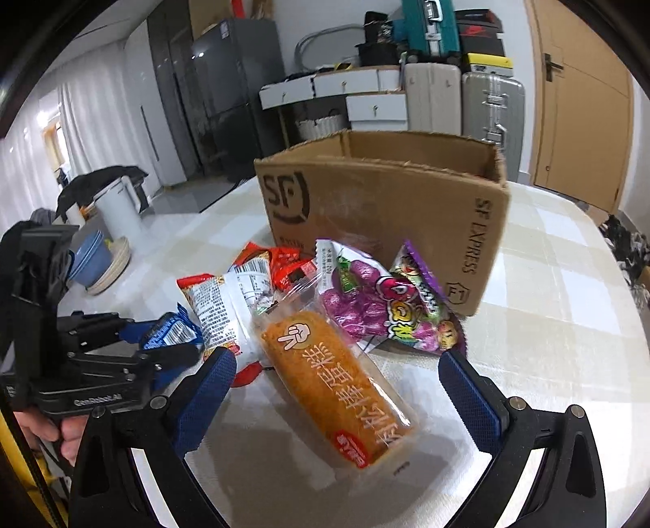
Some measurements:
Between the spot at pixel (260,435) and the spot at pixel (516,143), which is at greater depth? Use a full sentence.
Answer:
Depth comparison of the spot at pixel (260,435) and the spot at pixel (516,143): the farther is the spot at pixel (516,143).
How far into the scene is the spot at pixel (356,209), counting from the camera? No need to be exact. Use a full sentence.
Answer:
Measured from the camera, the spot at pixel (356,209) is 7 in away.
Tell me the distance from the camera to the spot at pixel (297,259). No need to be exact. Use a full sentence.
Answer:
In camera coordinates, the spot at pixel (297,259) has a depth of 10 in.
What's the distance from my viewpoint to the spot at pixel (367,307)? No need to be exact. Use a full sentence.
Answer:
The z-distance from the camera to the spot at pixel (367,307) is 7 in.
What's the depth to the spot at pixel (443,345)? No need to be exact. Use a full sentence.
Answer:
The camera is separated from the spot at pixel (443,345) by 7 in.
